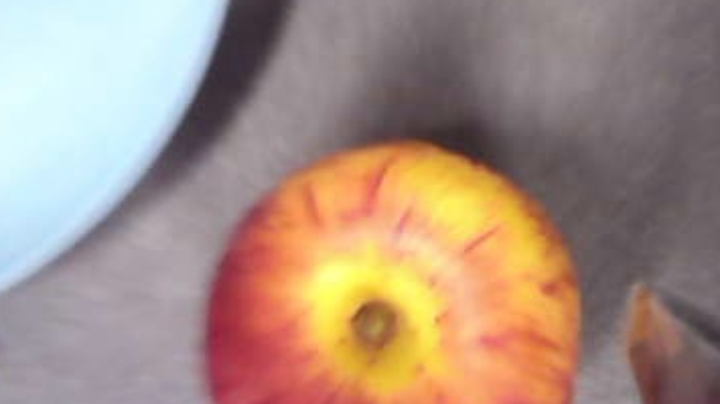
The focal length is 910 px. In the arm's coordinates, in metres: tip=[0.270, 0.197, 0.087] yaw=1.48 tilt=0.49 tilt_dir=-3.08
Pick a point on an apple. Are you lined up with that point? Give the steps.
Apple: pixel (392, 329)
Spot straight below the gripper: (325, 301)
Gap right in the picture ~ 0.011 m
Gap up in the picture ~ -0.004 m
Picture right, in the arm's axes = (cos(yaw), sin(yaw)) = (cos(1.48), sin(1.48)) = (0.091, 0.996)
Picture up, in the arm's axes = (-sin(yaw), cos(yaw)) = (-0.996, 0.091)
Move = gap right * picture right + gap up * picture up = 0.011 * (0.091, 0.996) + (-0.004) * (-0.996, 0.091) = (0.005, 0.011) m
Target = tip + move = (0.270, 0.197) + (0.005, 0.011) = (0.275, 0.208) m
Distance to move = sqrt(0.005**2 + 0.011**2) = 0.012 m
Lined up (within 0.02 m)? 0.012 < 0.02, so yes
